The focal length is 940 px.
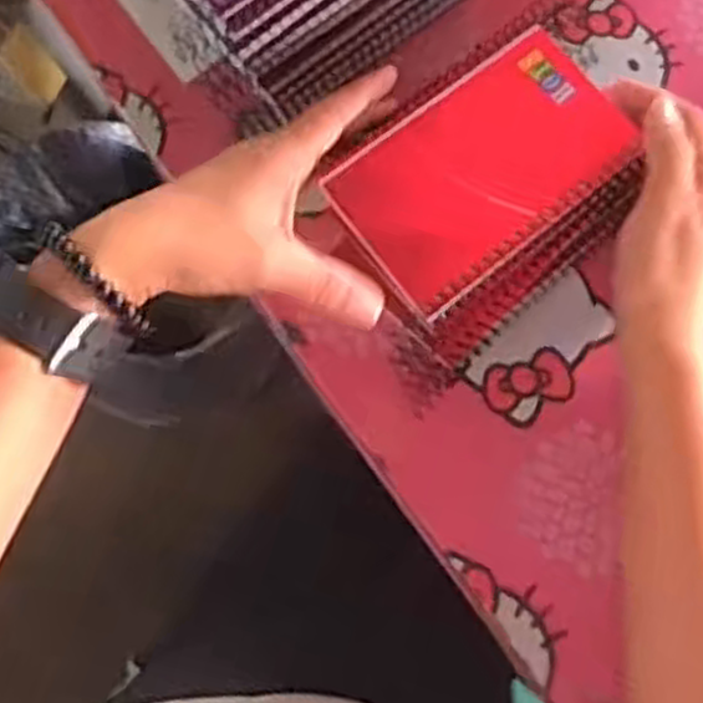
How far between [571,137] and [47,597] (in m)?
0.846

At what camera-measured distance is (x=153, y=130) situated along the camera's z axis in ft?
1.678

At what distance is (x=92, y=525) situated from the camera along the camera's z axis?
1082 mm

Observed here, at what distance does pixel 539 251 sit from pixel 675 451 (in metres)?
0.108

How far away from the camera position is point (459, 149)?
0.427m

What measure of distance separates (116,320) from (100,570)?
751mm

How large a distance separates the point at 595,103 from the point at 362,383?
0.177 metres

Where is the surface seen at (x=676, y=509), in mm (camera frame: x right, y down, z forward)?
(130, 62, 377)

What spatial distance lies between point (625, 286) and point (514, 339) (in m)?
0.081

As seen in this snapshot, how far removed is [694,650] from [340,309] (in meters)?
0.192

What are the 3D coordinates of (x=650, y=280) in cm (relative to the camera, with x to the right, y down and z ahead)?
(12.6, -2.9, 38.4)

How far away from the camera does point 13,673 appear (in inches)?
41.33

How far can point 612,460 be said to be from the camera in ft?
1.451

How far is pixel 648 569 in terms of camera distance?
15.17 inches

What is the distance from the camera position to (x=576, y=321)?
1.506 ft

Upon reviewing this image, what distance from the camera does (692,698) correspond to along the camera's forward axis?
14.44 inches

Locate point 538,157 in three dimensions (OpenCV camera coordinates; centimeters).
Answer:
(8.6, -8.9, 41.8)

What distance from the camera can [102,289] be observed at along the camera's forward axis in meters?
0.376
